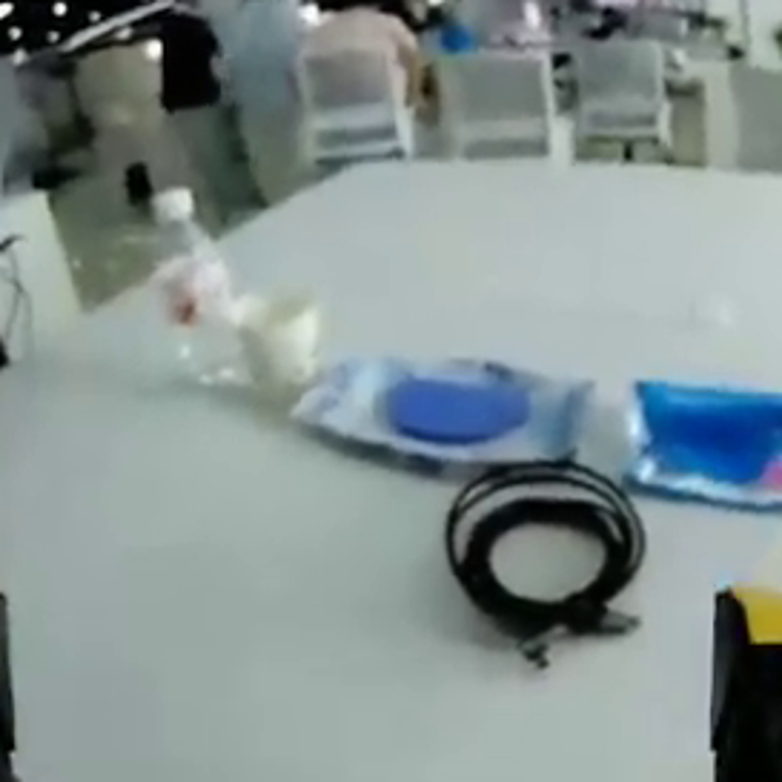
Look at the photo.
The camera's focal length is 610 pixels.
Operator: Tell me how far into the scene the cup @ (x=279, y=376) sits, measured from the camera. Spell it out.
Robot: Forty-eight centimetres.
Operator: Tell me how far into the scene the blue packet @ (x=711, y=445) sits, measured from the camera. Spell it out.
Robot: Thirty-four centimetres.
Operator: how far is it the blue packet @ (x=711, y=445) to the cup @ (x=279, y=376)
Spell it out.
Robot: Thirty-three centimetres.
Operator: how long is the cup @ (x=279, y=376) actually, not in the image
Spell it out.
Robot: Nine centimetres.
